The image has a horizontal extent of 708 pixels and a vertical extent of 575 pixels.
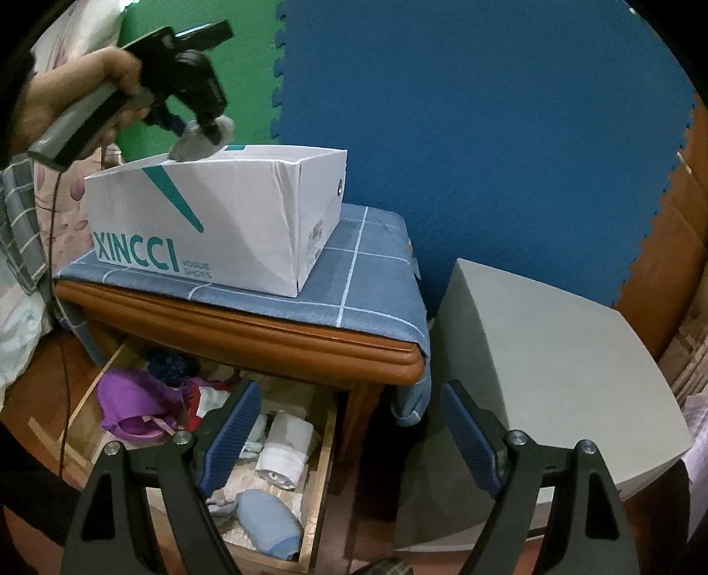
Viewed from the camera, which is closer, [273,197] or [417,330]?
[273,197]

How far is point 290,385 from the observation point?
0.414m

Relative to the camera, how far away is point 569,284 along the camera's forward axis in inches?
20.50

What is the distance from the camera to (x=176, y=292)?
0.202 metres

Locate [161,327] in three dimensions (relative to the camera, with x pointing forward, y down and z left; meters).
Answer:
(0.201, 0.020, 0.168)

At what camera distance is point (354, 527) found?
426 millimetres

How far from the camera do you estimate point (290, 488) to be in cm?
27.4

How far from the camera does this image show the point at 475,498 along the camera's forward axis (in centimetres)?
18.5

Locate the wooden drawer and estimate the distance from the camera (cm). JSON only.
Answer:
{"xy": [323, 487], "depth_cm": 23.9}

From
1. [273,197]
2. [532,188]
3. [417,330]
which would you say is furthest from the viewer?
[532,188]

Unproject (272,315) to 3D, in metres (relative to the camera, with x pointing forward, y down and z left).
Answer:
(0.202, 0.007, 0.058)

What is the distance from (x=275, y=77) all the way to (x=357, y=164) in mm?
283

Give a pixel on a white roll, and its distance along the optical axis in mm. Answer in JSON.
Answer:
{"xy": [283, 447], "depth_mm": 286}

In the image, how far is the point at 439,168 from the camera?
0.469 m

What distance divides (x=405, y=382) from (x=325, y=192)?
20.0 centimetres

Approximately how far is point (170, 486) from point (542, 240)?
682mm

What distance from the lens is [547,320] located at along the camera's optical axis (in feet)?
1.061

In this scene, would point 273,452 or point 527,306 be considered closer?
point 273,452

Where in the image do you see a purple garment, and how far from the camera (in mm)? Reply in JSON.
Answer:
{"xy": [128, 403], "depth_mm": 248}

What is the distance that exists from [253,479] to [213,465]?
0.293 meters
